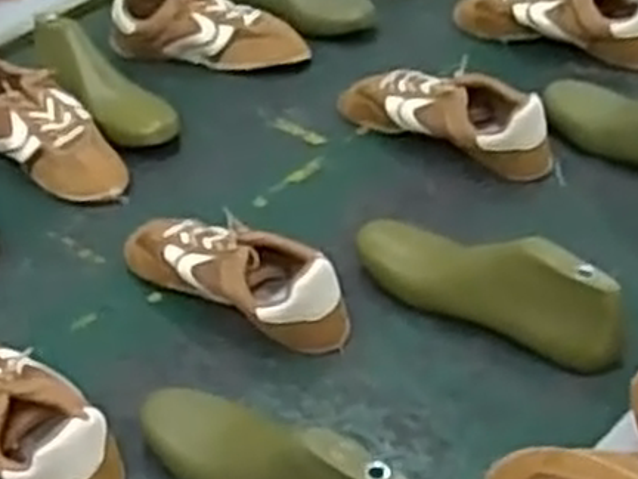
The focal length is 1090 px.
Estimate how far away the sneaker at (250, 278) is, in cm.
92.5
